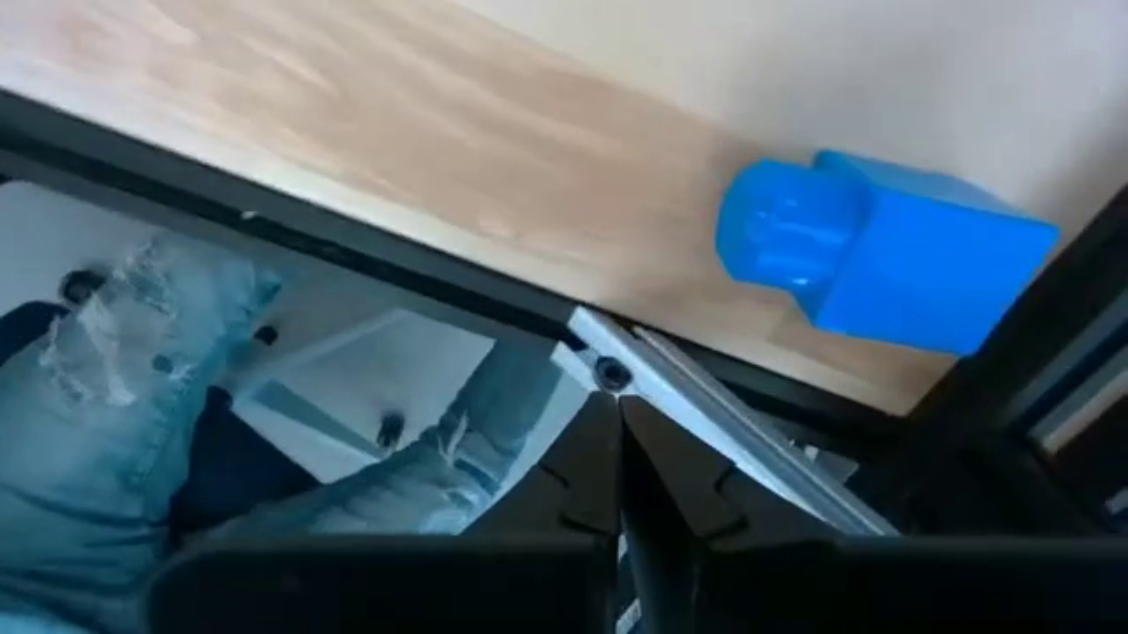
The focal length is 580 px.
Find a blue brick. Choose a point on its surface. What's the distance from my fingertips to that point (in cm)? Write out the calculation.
Where the fingertips would meet: pixel (621, 417), depth ≈ 10.9 cm
Blue brick: pixel (882, 247), depth ≈ 11.7 cm
Ahead = object depth - fingertip depth = 11.7 - 10.9 = 0.8 cm
Right of the fingertips ≈ 5.4 cm
Down from the fingertips ≈ -3.3 cm
Distance = √(ahead² + right² + down²) = √(0.8² + 5.4² + (-3.3)²) = 6.4 cm
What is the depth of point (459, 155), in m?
0.134
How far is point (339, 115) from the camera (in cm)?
12.9
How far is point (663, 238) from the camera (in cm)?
14.5
